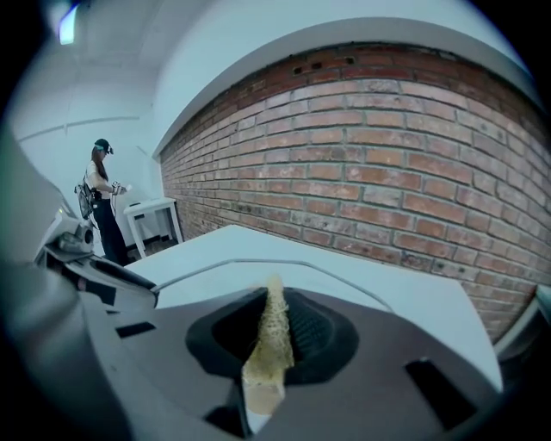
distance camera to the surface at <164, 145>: 1.14 m
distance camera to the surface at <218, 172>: 0.70 m
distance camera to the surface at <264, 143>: 0.48 m
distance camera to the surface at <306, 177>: 0.43 m
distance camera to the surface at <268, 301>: 0.10 m
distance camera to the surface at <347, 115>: 0.30 m
